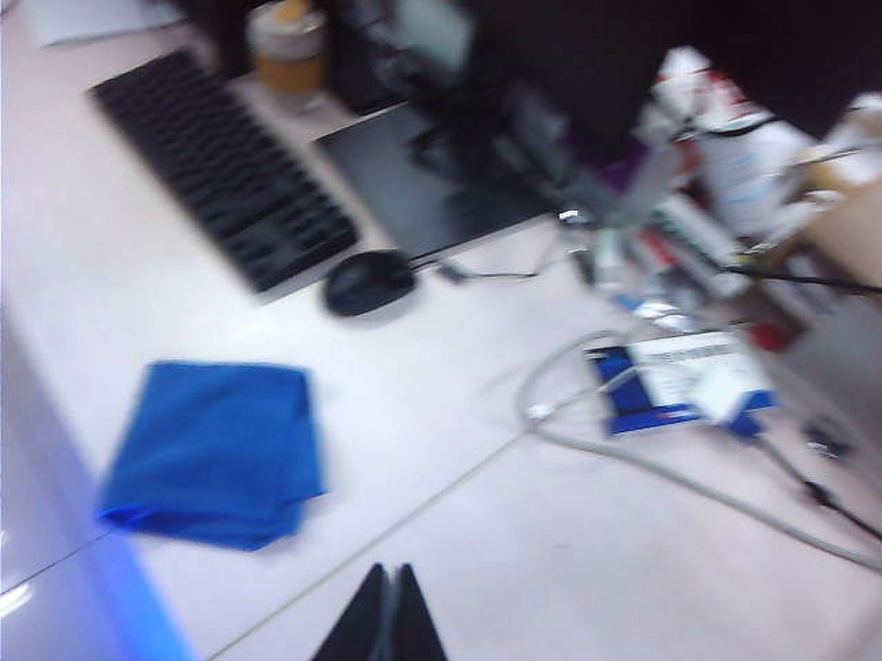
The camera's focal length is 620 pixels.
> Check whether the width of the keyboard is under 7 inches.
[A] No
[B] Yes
[B] Yes
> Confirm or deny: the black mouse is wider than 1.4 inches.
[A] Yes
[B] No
[A] Yes
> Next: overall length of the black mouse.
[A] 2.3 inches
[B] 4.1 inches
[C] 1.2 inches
[B] 4.1 inches
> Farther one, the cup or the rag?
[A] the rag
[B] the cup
[B] the cup
